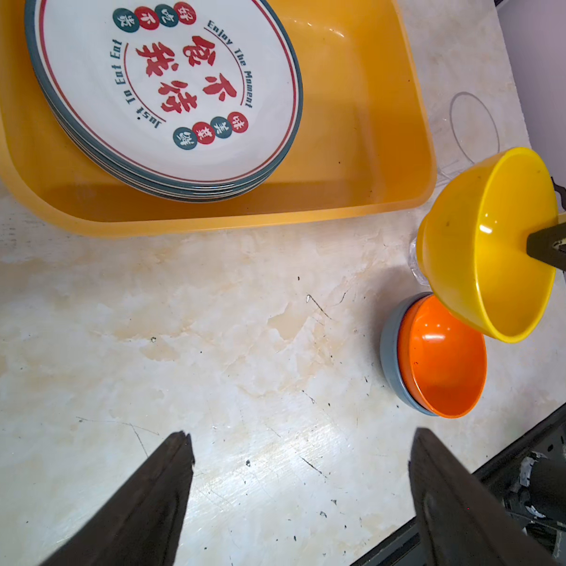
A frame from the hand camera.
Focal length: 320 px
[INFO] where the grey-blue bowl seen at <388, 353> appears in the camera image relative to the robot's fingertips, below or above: above
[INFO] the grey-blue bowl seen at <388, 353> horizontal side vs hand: right
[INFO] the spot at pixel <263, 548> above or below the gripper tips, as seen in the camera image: below
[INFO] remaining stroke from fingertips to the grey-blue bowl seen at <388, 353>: 181 millimeters
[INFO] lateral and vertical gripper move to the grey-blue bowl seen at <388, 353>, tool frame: right 93 millimeters / down 120 millimeters
